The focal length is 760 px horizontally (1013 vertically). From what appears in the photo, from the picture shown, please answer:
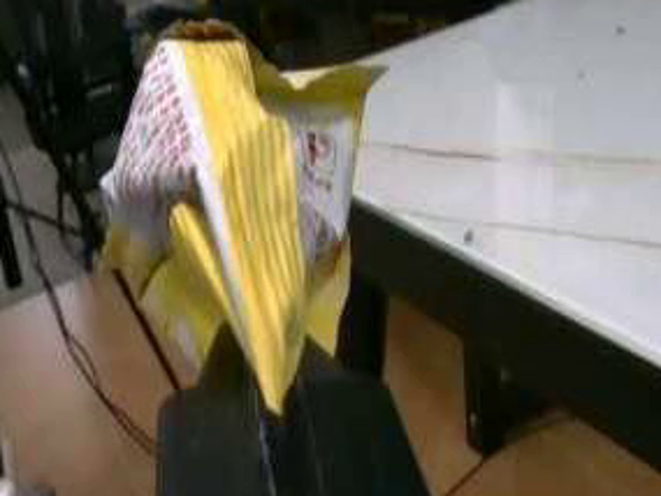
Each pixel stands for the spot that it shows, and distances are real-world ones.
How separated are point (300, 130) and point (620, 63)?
463 mm

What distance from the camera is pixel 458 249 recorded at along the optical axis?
1.229 ft

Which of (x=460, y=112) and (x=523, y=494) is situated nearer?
(x=460, y=112)

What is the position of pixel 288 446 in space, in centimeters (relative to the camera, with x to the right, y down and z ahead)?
(-0.6, 2.2, 11.2)

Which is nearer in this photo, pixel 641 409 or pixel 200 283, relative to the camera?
pixel 200 283

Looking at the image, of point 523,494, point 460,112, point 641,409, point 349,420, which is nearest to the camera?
point 349,420

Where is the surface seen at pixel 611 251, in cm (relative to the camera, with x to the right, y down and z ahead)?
(11.4, 0.2, 34.4)

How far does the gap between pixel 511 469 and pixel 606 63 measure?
1028mm

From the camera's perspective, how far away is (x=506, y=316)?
349 mm

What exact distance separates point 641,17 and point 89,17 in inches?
115.21

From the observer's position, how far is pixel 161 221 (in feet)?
0.447

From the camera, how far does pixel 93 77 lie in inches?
122.78

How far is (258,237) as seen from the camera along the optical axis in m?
0.123

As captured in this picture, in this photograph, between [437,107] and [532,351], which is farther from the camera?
[437,107]

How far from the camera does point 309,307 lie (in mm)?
134

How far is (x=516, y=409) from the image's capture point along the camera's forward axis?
1591 mm

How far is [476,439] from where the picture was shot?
155.3 centimetres

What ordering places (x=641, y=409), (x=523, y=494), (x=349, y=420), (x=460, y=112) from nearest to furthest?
(x=349, y=420) → (x=641, y=409) → (x=460, y=112) → (x=523, y=494)

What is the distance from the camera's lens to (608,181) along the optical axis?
404mm

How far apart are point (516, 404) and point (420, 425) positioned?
0.635 ft

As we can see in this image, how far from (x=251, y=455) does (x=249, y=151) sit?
0.039m

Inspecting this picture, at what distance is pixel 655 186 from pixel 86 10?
10.368ft

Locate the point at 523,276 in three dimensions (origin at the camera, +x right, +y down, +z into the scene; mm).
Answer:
(79, 10, 339)
